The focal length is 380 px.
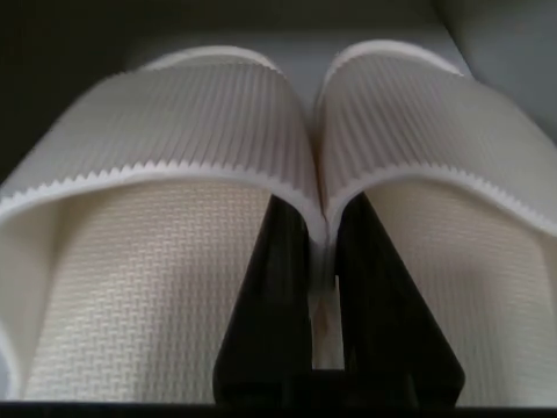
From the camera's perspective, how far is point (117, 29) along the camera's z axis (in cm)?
25.6

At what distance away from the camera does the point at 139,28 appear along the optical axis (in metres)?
0.256

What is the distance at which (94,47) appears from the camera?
0.260 m

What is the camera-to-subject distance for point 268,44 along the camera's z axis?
0.871ft

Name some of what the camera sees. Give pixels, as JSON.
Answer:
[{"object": "white slippers", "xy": [153, 267]}]

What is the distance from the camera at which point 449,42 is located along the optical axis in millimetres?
287

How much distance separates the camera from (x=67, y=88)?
269mm

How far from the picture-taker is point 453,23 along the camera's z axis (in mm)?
277
